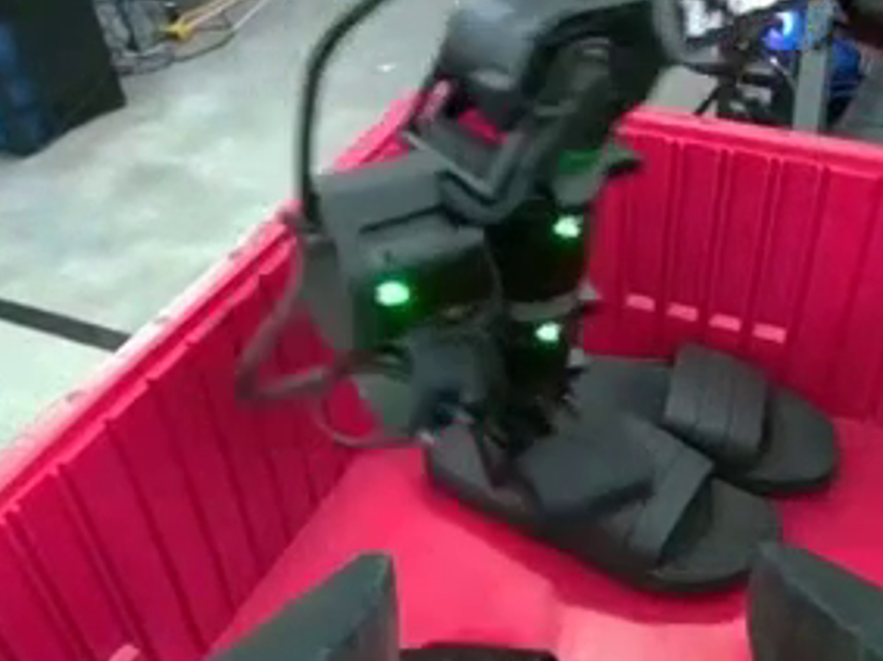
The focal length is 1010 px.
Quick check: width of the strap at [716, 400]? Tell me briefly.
About 67mm across.

